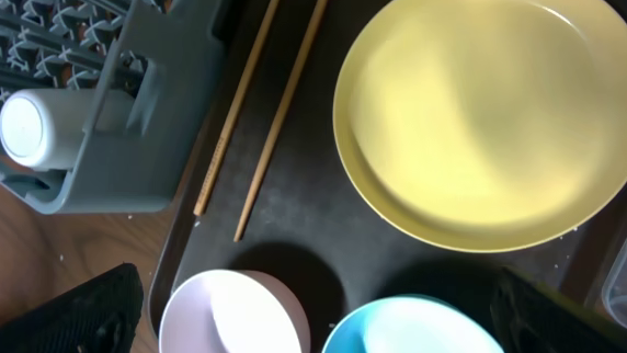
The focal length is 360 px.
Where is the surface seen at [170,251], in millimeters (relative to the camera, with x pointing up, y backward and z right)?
(-70, -333, -133)

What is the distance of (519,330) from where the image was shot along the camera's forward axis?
0.282ft

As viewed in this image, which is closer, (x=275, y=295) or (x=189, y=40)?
(x=275, y=295)

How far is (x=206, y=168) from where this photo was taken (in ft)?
1.05

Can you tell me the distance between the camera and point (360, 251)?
0.890ft

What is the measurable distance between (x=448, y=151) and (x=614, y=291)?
0.13 m

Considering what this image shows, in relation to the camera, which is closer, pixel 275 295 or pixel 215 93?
pixel 275 295

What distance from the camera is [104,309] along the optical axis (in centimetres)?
7.9

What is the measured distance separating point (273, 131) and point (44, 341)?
243 mm

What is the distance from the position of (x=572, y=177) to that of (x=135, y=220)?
0.36 metres

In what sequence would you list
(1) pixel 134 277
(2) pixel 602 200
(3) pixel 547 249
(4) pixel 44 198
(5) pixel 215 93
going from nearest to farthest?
(1) pixel 134 277
(2) pixel 602 200
(3) pixel 547 249
(4) pixel 44 198
(5) pixel 215 93

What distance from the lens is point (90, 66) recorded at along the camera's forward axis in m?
0.34

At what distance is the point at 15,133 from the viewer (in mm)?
258

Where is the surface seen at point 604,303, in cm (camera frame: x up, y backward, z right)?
(-7.7, -21.6, 17.6)

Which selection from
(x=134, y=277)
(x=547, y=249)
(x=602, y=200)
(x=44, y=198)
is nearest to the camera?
(x=134, y=277)

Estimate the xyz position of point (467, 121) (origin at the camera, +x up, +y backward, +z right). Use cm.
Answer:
(3.8, -24.5, 10.7)

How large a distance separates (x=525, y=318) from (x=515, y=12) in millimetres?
224

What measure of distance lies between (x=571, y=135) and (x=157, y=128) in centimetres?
29.7

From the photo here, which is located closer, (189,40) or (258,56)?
(189,40)

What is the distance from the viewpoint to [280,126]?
0.29 meters

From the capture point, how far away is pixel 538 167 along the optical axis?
22.9cm

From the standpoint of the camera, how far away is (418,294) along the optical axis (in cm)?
25.6

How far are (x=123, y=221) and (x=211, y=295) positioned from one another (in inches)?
5.26
